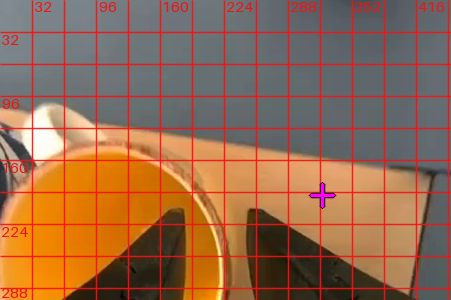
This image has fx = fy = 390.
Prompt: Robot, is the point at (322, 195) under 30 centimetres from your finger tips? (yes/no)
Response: Yes

